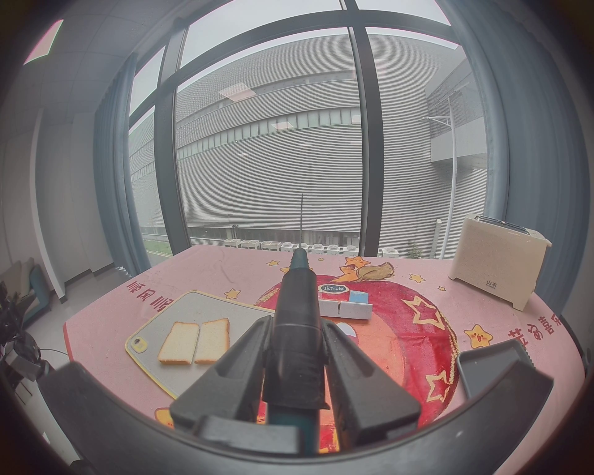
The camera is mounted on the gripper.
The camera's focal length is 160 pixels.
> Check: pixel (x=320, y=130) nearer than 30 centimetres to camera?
No.
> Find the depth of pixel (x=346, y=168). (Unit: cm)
Pixel (x=346, y=168) sits about 78.9 centimetres away.
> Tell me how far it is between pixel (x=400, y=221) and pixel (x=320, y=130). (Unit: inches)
Best guess: 25.3 inches.
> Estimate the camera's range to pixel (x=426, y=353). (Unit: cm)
Looks like 16.1 centimetres.
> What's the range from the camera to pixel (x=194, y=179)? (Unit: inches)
It's 43.1 inches away.
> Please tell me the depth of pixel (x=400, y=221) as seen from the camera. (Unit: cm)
Looks like 75.3 centimetres.
